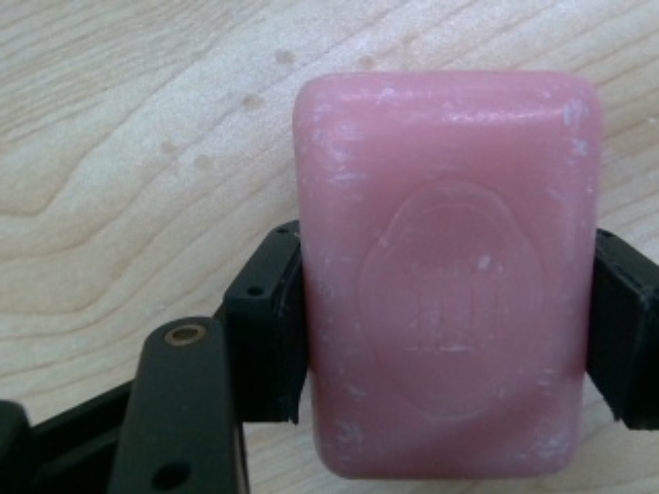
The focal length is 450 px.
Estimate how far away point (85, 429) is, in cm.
6.2
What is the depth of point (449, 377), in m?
0.072
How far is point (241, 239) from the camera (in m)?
0.105
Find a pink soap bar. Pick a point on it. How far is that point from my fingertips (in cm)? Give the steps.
Where the fingertips would meet: pixel (431, 276), depth ≈ 11.4 cm
Pink soap bar: pixel (449, 157), depth ≈ 6.4 cm
Ahead = object depth − fingertip depth = 6.4 − 11.4 = -5.0 cm
Right of the fingertips ≈ -0.1 cm
Down from the fingertips ≈ -2.0 cm
Straight-line distance = √(ahead² + right² + down²) = √((-5.0)² + (-0.1)² + (-2.0)²) = 5.4 cm
